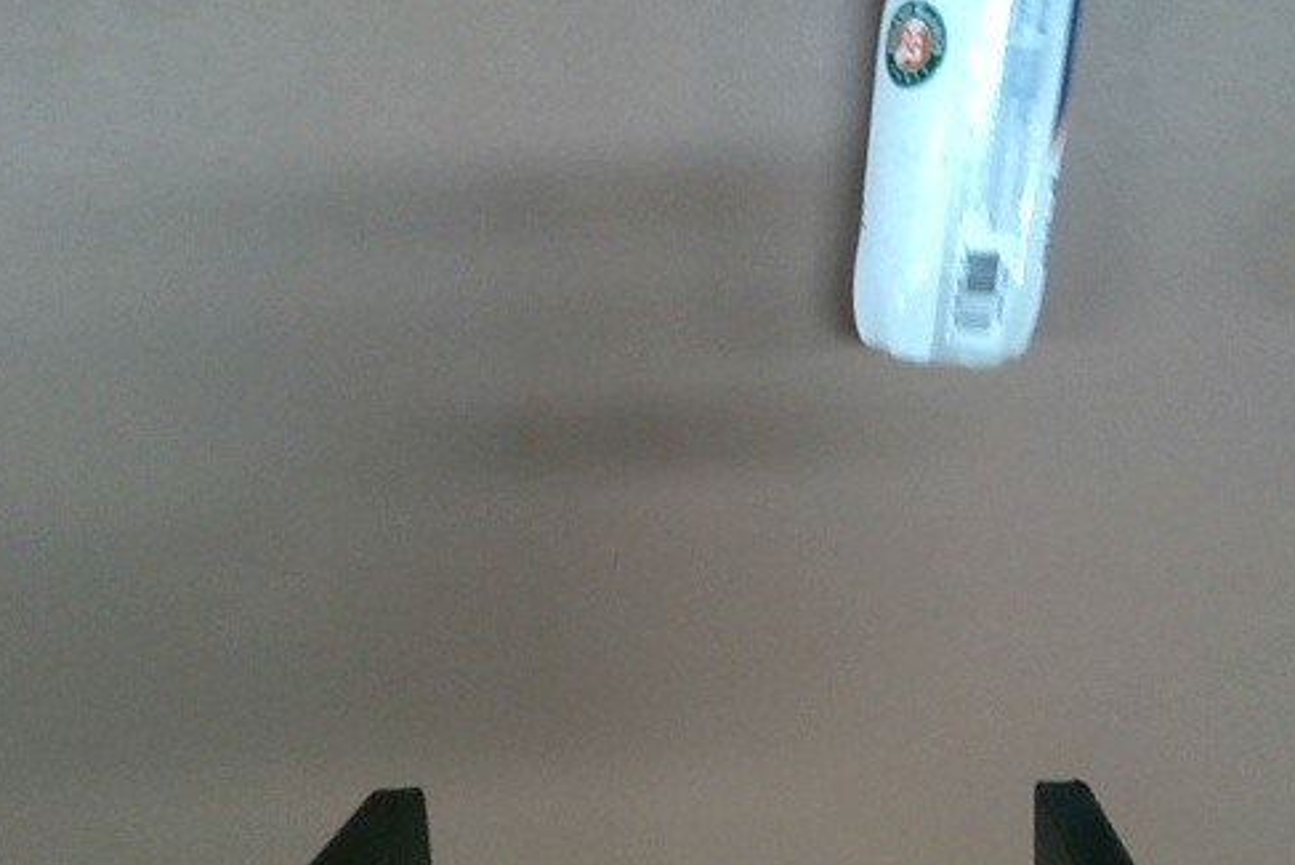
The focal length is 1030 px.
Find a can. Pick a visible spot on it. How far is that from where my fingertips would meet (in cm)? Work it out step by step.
Where the fingertips would meet: at (733, 799), depth ≈ 16.4 cm
Can: at (971, 129), depth ≈ 36.3 cm
Forward = object depth - fingertip depth = 36.3 - 16.4 = 19.9 cm
Right of the fingertips ≈ 7.1 cm
Down from the fingertips ≈ -16.4 cm
Distance = √(forward² + right² + down²) = √(19.9² + 7.1² + (-16.4)²) = 26.7 cm
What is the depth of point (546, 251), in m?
0.452
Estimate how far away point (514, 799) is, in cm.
53.9
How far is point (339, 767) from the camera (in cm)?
53.6
